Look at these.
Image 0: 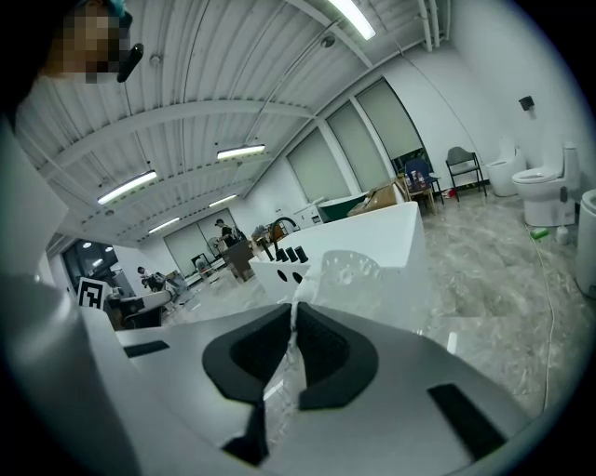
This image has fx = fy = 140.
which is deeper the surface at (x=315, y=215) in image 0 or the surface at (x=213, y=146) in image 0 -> the surface at (x=315, y=215) in image 0
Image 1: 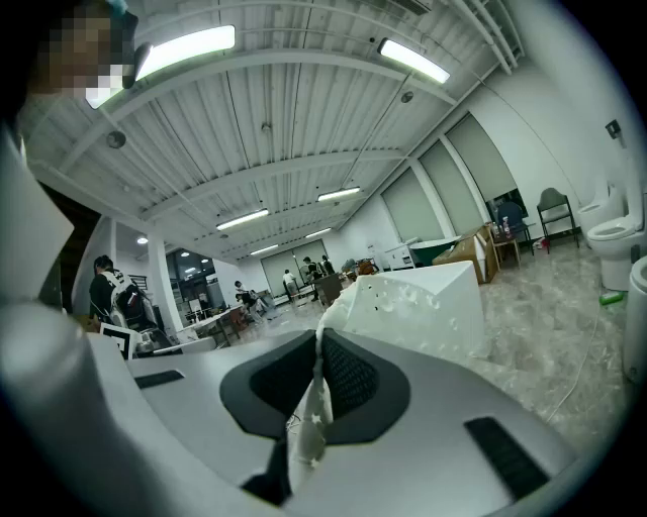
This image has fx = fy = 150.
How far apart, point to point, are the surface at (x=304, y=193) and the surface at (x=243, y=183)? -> roughly 1.83 m
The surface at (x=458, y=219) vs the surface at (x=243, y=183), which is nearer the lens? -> the surface at (x=243, y=183)
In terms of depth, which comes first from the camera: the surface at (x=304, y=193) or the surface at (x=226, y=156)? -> the surface at (x=226, y=156)
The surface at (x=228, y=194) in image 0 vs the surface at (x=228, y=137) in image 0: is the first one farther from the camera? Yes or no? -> yes
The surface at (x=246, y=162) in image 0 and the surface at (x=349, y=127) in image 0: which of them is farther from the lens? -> the surface at (x=246, y=162) in image 0
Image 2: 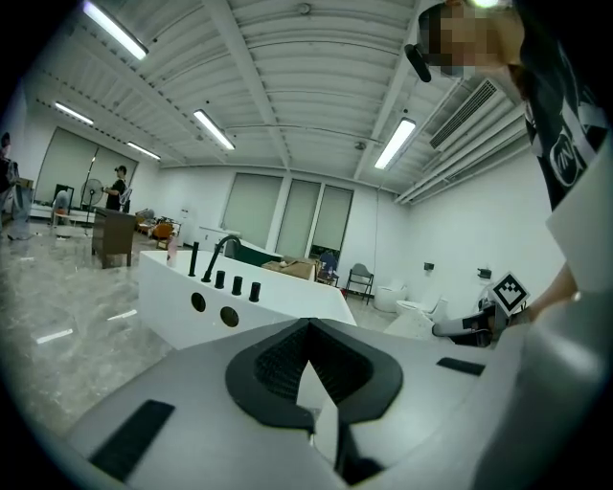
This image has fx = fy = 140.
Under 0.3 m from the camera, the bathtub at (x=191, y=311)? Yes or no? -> no
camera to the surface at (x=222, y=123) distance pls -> roughly 2.22 m
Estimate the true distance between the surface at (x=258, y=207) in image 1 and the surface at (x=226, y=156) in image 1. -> roughly 1.81 m
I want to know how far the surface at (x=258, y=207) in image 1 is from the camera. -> roughly 3.59 m
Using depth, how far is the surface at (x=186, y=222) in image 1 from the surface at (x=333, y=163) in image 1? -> roughly 3.44 m
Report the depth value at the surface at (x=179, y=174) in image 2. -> roughly 4.06 m
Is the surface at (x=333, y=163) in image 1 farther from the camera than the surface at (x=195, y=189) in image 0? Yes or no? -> no
